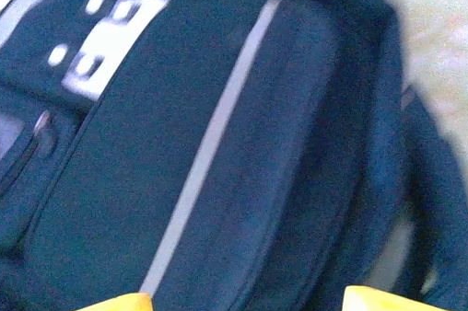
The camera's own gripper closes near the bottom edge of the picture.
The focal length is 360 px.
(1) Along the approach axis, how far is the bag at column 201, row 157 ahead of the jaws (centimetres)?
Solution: about 13.8 cm
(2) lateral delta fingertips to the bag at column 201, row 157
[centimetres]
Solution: 2.6 cm left
